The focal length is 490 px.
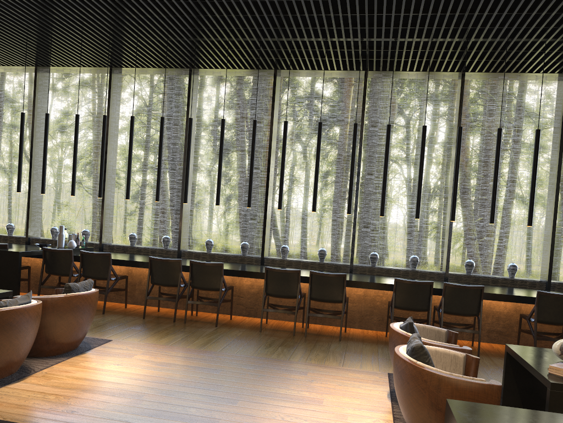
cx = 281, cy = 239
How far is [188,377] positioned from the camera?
13.8 feet

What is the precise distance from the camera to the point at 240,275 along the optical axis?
6717 mm

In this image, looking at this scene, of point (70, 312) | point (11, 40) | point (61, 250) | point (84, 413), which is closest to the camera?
point (84, 413)

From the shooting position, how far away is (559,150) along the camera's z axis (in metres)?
7.36

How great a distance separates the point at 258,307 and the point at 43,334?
321 cm

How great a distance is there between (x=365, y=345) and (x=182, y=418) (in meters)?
3.03

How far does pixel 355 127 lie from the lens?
674 centimetres

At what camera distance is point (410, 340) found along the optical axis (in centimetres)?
328

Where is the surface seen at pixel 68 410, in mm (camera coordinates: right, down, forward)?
(-1465, 1164, 3346)

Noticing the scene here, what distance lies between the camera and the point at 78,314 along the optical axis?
4.53 metres

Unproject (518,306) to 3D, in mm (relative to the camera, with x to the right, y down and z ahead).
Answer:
(3112, 866, 6385)

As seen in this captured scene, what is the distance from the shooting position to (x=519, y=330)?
6.07m

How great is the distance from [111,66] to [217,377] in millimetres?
6592

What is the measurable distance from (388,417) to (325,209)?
57.8ft

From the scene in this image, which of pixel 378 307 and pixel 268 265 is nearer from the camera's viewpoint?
pixel 378 307

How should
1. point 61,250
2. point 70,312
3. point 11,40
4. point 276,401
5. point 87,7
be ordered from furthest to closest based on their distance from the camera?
point 11,40, point 61,250, point 87,7, point 70,312, point 276,401

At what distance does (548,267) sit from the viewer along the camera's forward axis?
24.3 feet

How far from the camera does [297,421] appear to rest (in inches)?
135

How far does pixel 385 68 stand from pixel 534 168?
9.31ft

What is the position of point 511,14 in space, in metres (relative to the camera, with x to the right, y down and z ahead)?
(2.64, -2.59, 5.60)

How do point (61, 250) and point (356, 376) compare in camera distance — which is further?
point (61, 250)

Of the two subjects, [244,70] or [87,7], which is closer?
[87,7]

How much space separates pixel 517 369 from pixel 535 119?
18437 millimetres
